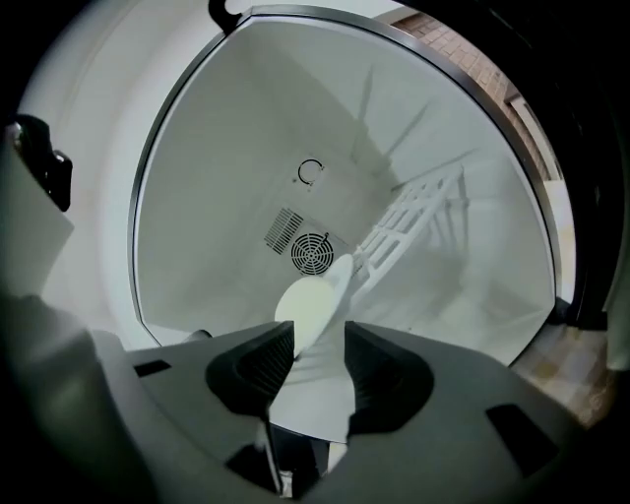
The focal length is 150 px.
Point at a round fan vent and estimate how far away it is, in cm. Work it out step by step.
Position in the image: (311, 253)
Edge pixels: (293, 260), (332, 248)
Apparent span = sqrt((332 - 293)^2 + (260 - 248)^2) = 41 px
Actual span: about 8.1 cm
Depth = focal length * actual span / apparent span = 150 * 8.1 / 41 = 29.6 cm
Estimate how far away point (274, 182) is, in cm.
25.7
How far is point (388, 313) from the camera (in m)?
0.265
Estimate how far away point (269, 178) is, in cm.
25.1
